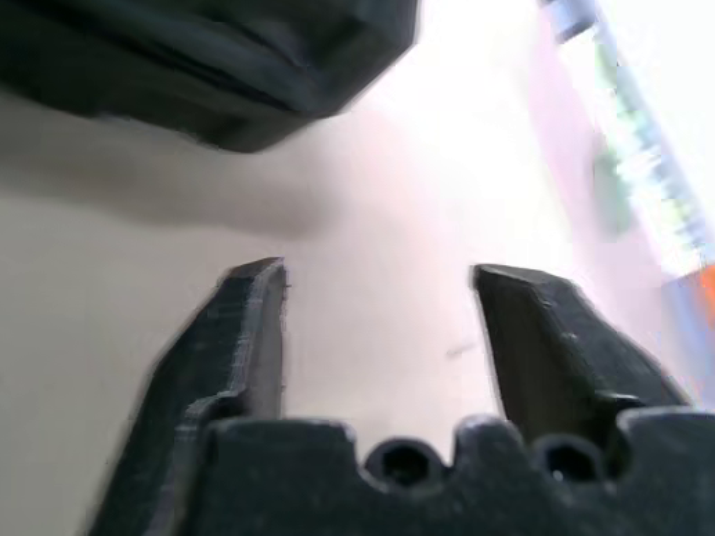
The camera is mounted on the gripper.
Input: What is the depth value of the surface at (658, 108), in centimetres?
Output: 70.7 cm
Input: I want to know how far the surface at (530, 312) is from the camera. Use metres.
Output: 0.081 m
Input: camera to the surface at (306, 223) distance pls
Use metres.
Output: 0.165 m
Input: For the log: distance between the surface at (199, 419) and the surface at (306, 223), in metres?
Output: 0.106 m
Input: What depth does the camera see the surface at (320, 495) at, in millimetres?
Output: 53 mm
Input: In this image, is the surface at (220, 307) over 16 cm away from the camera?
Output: nope
